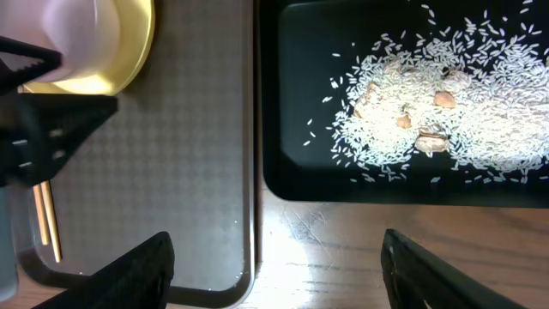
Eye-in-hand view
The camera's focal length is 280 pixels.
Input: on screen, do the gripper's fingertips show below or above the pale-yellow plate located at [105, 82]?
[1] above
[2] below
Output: [2] below
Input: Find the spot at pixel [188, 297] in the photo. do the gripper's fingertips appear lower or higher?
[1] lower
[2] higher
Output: [2] higher
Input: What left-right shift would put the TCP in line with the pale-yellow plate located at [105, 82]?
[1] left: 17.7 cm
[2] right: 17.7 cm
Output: [1] left: 17.7 cm
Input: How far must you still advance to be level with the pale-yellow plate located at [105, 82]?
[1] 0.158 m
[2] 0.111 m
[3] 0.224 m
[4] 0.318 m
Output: [3] 0.224 m
